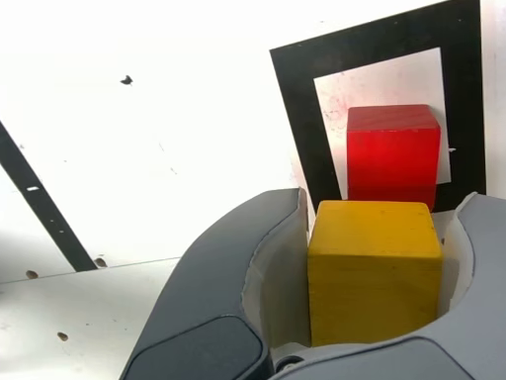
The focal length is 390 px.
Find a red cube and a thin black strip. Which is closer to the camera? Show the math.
Red cube: at (391, 139), depth ≈ 16.6 cm
Thin black strip: at (5, 148), depth ≈ 23.9 cm
Compare the depths: 16.6 < 23.9
Closer: red cube
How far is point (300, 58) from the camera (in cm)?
19.1
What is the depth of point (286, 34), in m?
0.185
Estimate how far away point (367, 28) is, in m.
0.180
